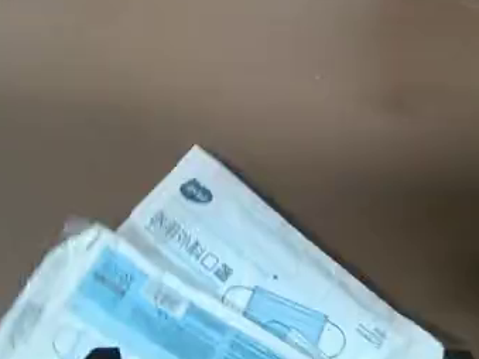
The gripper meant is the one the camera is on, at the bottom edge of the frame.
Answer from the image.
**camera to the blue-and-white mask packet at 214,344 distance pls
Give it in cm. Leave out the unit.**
36.9

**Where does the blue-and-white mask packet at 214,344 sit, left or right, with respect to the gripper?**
left

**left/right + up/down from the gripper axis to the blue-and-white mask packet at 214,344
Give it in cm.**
left by 6.3, down by 8.6

